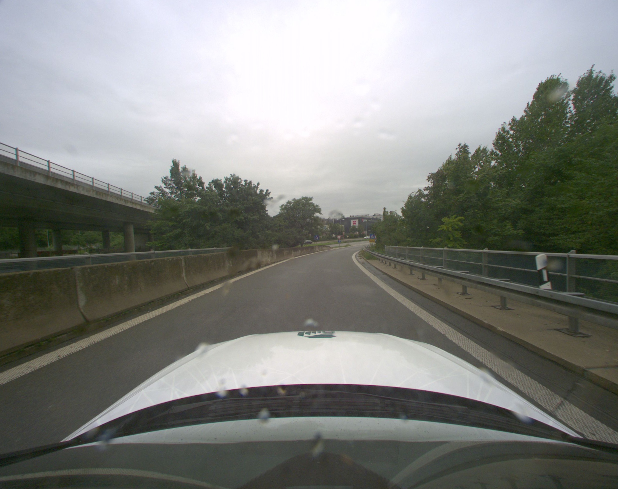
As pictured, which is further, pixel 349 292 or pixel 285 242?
pixel 285 242

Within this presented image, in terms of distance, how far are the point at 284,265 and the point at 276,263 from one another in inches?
38.2

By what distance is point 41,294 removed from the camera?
137 inches

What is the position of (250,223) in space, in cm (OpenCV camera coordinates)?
(-477, -146, 1761)

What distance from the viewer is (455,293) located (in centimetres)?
625

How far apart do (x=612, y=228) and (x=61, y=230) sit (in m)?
76.4

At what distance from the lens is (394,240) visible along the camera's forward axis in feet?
71.6

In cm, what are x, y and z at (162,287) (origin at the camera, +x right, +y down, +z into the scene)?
(-395, 114, 604)

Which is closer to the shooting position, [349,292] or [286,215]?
[349,292]

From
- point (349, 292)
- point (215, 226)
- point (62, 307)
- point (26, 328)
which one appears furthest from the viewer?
point (215, 226)

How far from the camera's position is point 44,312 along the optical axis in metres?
3.48

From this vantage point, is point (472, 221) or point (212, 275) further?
point (472, 221)

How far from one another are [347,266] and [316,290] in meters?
7.33

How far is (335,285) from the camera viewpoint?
330 inches

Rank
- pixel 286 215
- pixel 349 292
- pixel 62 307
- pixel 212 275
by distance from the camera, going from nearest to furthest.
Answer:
pixel 62 307
pixel 349 292
pixel 212 275
pixel 286 215

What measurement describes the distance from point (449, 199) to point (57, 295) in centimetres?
1935

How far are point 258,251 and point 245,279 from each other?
5254 mm

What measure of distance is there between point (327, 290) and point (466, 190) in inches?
422

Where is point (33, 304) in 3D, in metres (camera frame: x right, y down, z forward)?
(-4.05, 0.88, 3.35)

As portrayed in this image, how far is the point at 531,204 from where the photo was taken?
15.1 meters

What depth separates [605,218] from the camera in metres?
9.60

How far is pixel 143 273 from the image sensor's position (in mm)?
5465

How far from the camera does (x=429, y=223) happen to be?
14900mm
